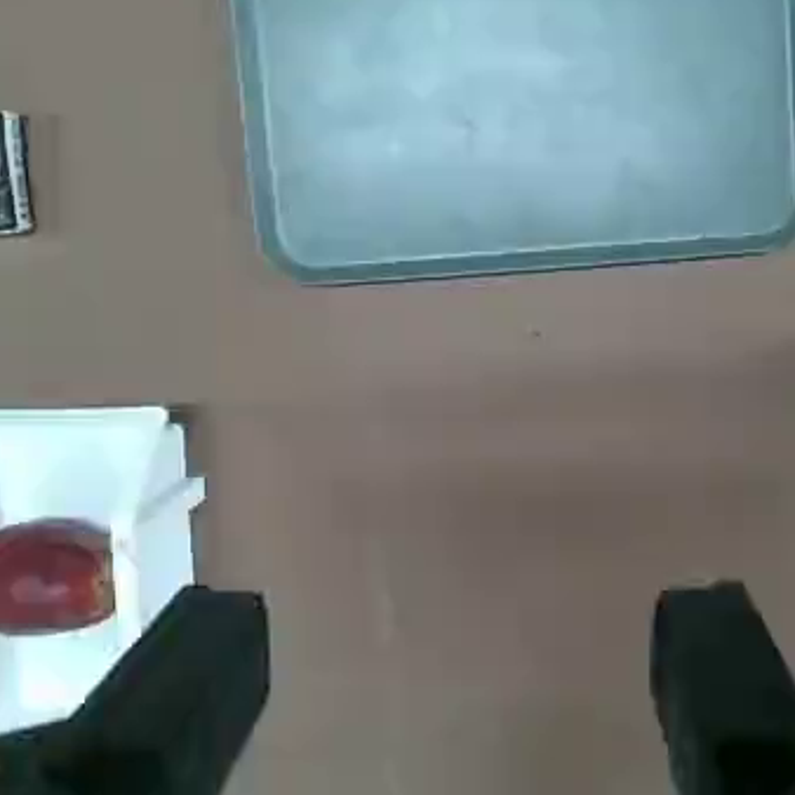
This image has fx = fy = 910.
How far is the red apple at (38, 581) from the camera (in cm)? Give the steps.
Physical span ≈ 6.7 cm
Edge pixels: (33, 523), (43, 631)
Span in the image = √((43 - 33)² + (631 - 523)²) = 108 px
Distance from the camera = focal length × physical span / span in the image = 910 × 6.7 / 108 = 56.5 cm
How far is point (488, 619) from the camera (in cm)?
60.5
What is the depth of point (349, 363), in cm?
58.6
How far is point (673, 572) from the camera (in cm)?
59.8
